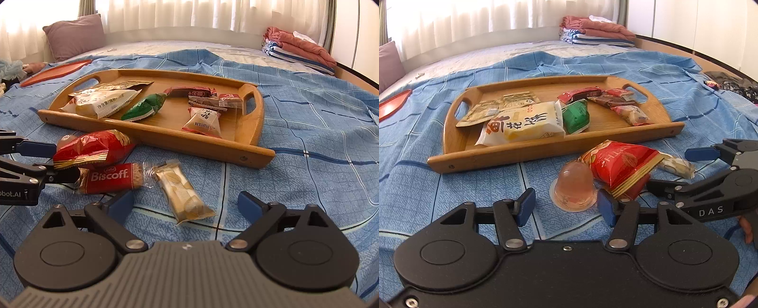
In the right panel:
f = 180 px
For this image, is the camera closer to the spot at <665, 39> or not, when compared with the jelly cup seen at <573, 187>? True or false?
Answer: false
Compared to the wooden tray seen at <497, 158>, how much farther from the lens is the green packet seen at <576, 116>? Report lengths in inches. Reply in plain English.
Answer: The green packet seen at <576, 116> is farther by 2.1 inches.
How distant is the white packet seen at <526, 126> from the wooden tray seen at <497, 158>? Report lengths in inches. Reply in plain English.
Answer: About 1.9 inches.
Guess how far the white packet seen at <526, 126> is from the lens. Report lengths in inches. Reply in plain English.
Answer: Looks like 7.7 inches.
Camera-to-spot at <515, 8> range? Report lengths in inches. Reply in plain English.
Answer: 42.3 inches or so.
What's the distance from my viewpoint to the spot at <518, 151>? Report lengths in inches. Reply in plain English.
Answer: That's 7.4 inches.
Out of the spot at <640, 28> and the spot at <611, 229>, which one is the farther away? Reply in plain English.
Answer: My answer is the spot at <640, 28>.
